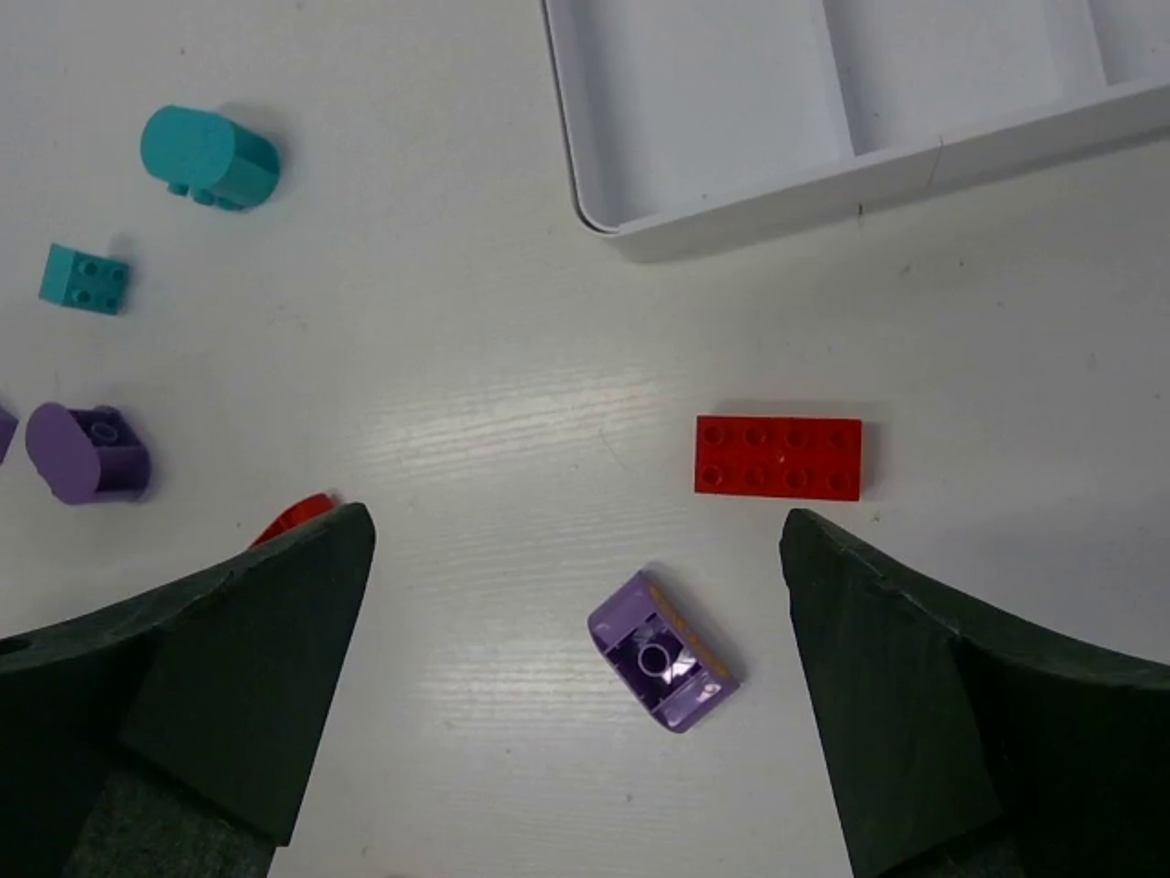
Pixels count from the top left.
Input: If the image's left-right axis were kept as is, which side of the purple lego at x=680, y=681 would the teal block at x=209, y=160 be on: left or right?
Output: Left
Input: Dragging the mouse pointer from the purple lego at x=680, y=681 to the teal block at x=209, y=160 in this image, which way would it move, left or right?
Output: Left
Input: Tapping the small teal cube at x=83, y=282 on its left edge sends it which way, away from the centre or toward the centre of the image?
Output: Toward the centre
